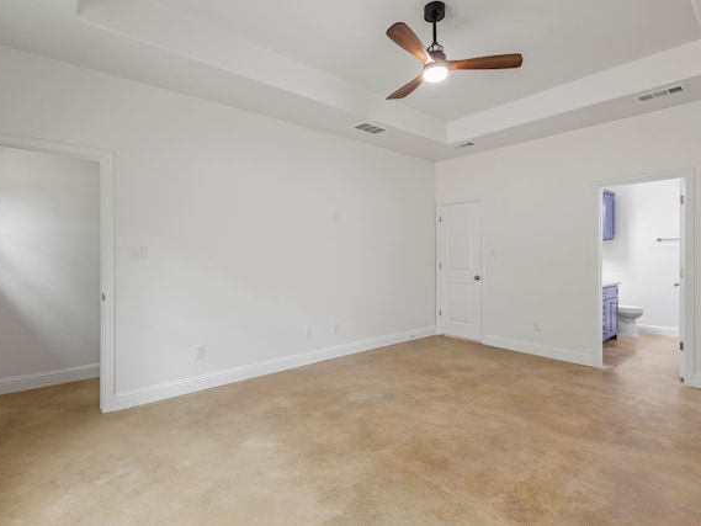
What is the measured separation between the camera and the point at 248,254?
3.96 meters

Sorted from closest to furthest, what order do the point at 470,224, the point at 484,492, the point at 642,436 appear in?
the point at 484,492 < the point at 642,436 < the point at 470,224

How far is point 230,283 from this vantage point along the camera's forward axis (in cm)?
383

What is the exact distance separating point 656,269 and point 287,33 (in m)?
6.53

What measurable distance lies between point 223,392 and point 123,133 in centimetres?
249

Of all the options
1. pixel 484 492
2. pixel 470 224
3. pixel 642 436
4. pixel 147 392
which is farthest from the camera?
pixel 470 224

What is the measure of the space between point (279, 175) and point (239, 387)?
230 cm

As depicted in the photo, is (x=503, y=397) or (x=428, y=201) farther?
(x=428, y=201)

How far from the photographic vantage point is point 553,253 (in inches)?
184

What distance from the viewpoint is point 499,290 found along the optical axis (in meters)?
5.23

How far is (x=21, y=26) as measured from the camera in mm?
2509

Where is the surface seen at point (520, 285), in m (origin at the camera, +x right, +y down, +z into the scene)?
(2.31, 0.30, 5.01)

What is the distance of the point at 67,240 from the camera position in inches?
154

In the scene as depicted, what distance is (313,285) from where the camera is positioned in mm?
4515

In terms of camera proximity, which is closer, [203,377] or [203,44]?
[203,44]

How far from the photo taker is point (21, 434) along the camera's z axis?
8.98 feet

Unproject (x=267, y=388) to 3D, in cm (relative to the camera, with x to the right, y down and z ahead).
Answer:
(-81, 124, 367)

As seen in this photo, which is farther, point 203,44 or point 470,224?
point 470,224

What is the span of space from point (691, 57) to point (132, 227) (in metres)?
5.00

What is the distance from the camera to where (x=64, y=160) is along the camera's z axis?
3.87 meters

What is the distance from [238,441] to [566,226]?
4334 mm

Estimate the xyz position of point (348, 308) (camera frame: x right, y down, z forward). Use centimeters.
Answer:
(-3, 60, 488)

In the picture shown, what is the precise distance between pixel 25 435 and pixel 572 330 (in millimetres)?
5388
